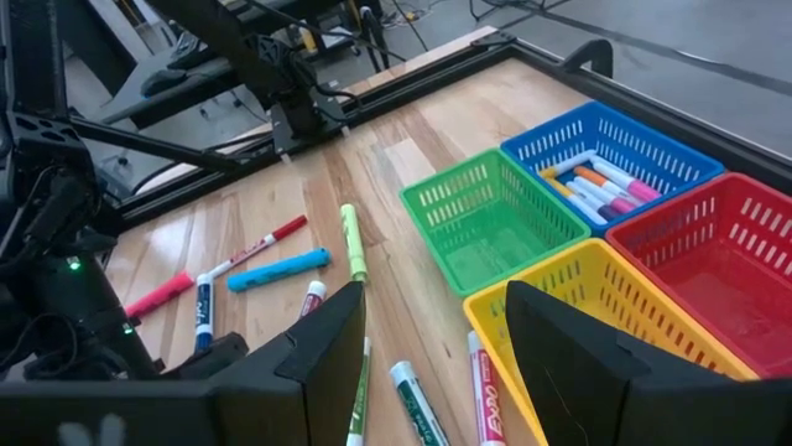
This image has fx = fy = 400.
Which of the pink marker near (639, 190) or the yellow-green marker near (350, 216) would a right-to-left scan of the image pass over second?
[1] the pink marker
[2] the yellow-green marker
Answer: [2]
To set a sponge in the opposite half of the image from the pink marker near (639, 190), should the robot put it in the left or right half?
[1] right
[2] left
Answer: [2]
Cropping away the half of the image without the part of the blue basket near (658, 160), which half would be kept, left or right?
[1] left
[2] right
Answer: [2]
